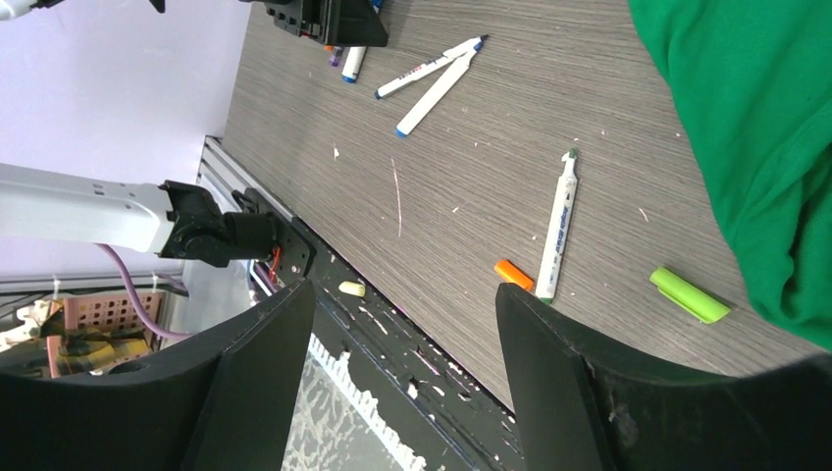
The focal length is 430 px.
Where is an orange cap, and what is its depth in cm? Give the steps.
Position in the image: (506, 270)
Edges: (497, 263), (530, 289)
Span in pixels = √((530 − 497)² + (289 − 263)²) = 42 px
Real span ≈ 3.2 cm
Depth = focal length × real span ÷ span in pixels = 430 × 3.2 ÷ 42 = 32.8 cm
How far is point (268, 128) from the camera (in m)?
0.607
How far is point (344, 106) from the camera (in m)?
0.481
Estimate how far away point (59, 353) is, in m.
0.841
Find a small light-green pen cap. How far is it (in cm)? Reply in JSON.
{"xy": [683, 293], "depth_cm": 24.1}
